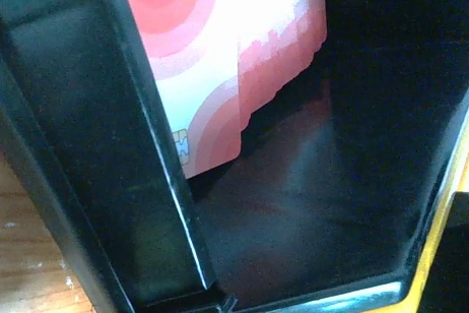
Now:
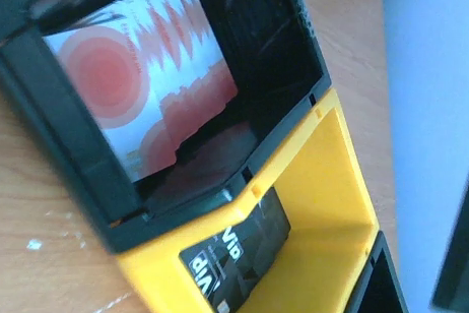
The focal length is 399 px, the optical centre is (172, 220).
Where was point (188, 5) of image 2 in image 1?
out of view
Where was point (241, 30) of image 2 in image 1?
out of view
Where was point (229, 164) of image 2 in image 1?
[383, 204]
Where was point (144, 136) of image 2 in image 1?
[202, 103]
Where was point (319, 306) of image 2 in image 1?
out of view
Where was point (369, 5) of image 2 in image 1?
out of view
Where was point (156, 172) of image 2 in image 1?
[209, 171]
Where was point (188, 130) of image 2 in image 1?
[263, 97]
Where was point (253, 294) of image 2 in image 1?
out of view
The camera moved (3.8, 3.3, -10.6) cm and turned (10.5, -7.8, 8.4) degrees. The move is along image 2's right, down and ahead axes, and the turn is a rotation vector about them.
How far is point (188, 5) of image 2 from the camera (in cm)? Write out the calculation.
Match in image 1: out of view, so can't triangulate
Depth by eye ≈ 25.8 cm
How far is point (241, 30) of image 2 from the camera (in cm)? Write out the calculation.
Match in image 1: out of view, so can't triangulate
Depth by eye ≈ 27.0 cm
